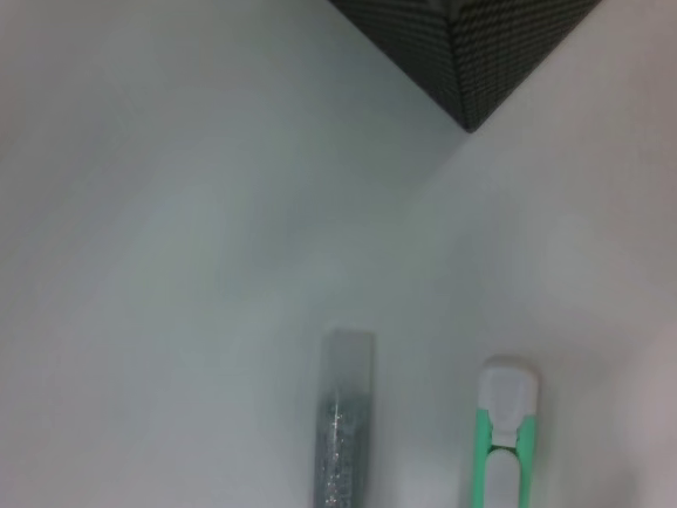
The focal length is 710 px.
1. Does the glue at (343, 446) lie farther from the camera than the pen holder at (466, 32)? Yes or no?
Yes.
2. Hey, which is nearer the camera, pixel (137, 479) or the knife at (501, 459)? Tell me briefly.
the knife at (501, 459)
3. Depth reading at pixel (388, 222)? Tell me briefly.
Maybe 0.206 m.
